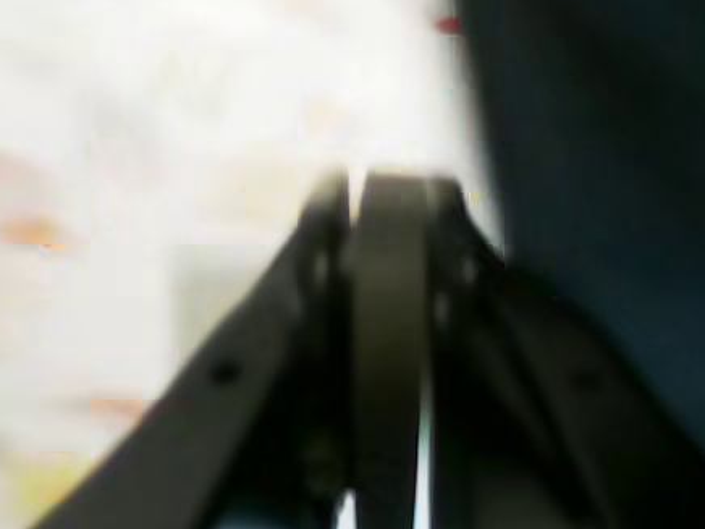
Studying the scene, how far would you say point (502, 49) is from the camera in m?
0.14

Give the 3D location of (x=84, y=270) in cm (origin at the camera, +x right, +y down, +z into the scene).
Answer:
(-4.5, 0.1, 15.2)

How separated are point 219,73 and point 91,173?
0.03 m

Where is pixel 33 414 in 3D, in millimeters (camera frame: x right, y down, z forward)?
(-55, 26, 155)

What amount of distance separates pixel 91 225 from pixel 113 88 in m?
0.02

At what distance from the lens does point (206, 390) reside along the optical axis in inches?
3.22

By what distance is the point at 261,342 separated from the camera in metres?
0.09

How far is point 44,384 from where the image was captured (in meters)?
0.15

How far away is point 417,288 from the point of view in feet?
0.32

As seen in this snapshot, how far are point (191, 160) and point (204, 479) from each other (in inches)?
3.38

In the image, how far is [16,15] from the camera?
0.496 feet

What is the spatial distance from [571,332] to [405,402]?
2.0 centimetres

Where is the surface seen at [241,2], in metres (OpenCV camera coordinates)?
(-0.017, -0.042, 0.145)

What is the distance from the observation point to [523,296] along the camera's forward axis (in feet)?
0.31

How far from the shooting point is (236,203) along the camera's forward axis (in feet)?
0.48

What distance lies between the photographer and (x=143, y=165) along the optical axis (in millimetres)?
149
